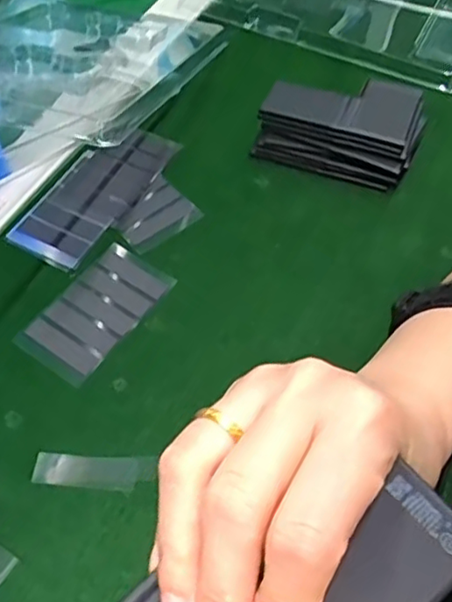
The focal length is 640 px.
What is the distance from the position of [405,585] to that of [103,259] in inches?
10.79

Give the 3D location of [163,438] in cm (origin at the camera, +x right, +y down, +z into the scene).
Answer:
(-3.2, 7.0, 32.7)

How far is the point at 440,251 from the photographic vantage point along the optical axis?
393 mm

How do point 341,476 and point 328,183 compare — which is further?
point 328,183

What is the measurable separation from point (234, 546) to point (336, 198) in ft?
0.996

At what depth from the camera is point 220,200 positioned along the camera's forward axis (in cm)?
42.2

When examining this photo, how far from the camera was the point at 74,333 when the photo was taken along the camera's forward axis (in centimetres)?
36.4

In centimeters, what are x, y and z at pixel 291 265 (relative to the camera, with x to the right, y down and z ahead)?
(4.1, -2.2, 39.6)

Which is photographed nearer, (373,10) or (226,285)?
(226,285)

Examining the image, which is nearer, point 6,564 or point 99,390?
point 6,564

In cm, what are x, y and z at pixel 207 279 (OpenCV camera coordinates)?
(-1.1, -1.3, 38.8)

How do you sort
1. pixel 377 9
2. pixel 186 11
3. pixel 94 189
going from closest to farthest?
pixel 94 189 < pixel 186 11 < pixel 377 9

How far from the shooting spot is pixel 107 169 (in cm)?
43.2

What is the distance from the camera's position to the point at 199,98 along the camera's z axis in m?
0.490

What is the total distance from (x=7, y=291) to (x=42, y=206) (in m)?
0.066

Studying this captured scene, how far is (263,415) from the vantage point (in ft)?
0.608

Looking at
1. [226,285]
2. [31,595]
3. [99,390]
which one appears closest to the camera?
[31,595]

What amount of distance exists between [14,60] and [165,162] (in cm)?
11.5

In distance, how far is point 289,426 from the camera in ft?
0.587

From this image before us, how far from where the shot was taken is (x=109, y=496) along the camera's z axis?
0.312 metres

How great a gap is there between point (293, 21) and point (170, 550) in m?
0.475

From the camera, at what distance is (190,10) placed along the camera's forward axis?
1.801 feet

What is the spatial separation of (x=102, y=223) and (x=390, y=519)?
0.942 feet
